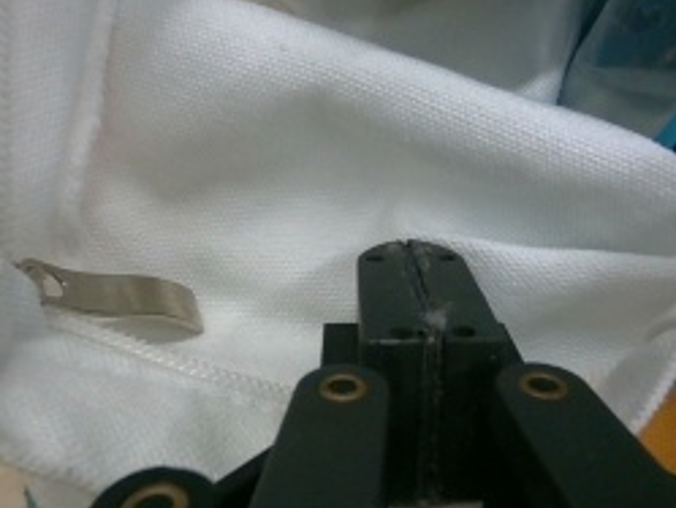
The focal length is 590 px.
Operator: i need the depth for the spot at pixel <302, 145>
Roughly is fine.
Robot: It's 120mm away.
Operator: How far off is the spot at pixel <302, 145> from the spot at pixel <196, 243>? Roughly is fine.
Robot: About 35mm.
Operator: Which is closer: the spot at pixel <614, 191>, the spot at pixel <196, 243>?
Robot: That's the spot at pixel <614, 191>.
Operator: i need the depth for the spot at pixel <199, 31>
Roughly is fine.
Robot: It's 110mm away.
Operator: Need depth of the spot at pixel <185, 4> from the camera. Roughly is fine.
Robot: Around 110mm.
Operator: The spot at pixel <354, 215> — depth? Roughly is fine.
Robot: Approximately 130mm.
